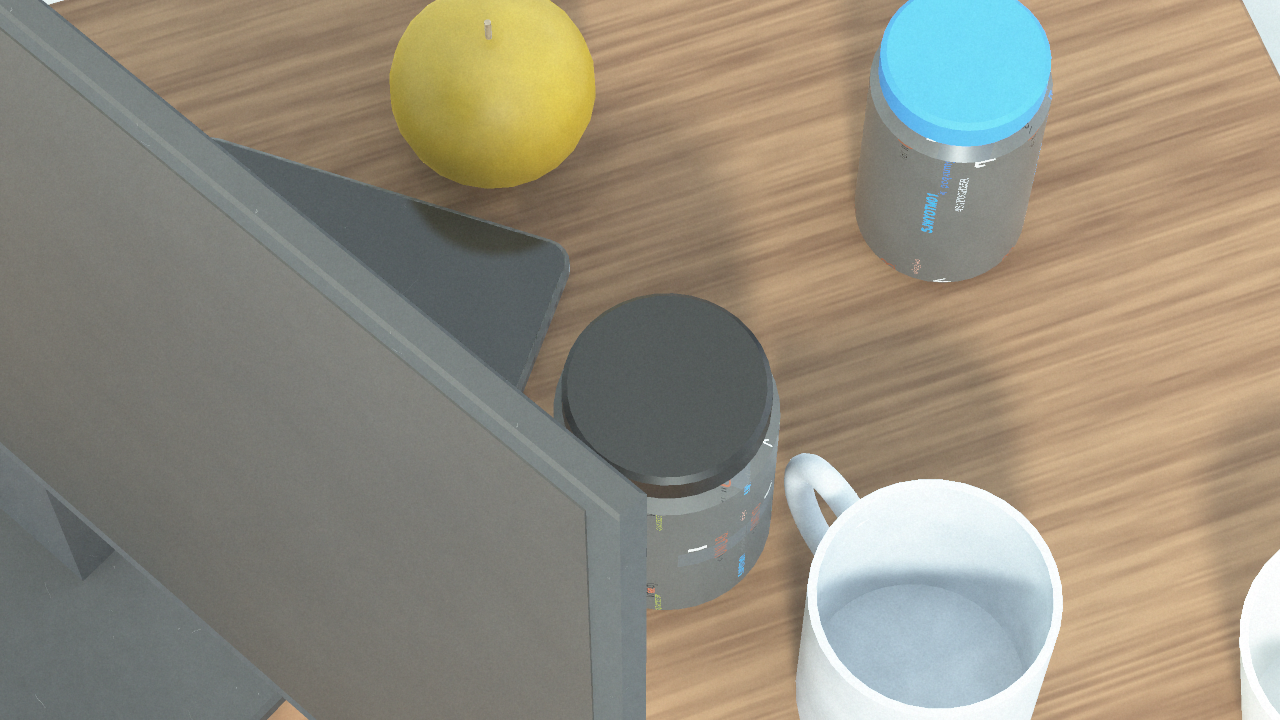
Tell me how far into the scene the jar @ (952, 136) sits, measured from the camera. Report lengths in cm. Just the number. 113.4
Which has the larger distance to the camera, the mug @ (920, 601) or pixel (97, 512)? mug @ (920, 601)
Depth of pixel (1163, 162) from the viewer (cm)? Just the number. 125.6
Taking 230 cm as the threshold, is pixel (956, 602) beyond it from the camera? No
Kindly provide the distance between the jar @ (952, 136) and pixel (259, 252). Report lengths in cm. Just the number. 49.1
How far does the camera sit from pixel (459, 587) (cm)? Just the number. 76.3
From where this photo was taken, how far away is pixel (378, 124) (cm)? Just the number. 126.3
